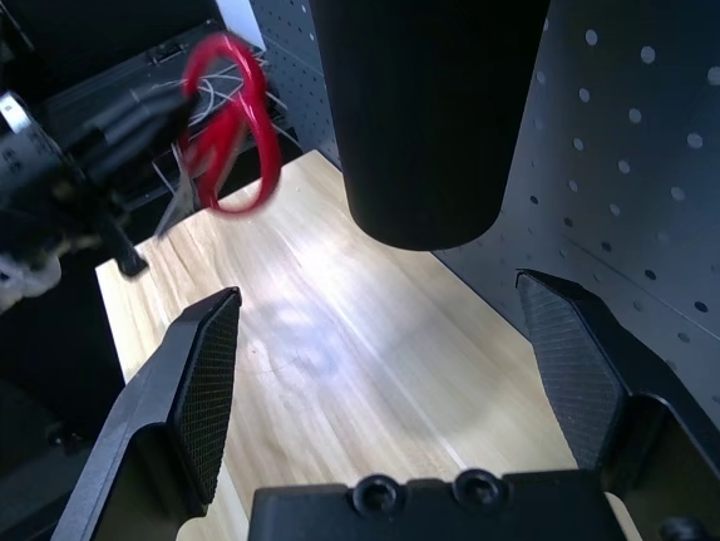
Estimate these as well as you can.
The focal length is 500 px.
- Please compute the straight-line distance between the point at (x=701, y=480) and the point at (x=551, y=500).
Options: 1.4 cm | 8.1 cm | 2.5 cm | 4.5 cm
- 2.5 cm
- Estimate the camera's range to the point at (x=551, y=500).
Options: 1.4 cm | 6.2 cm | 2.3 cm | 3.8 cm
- 6.2 cm
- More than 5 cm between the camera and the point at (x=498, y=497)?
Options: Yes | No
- Yes
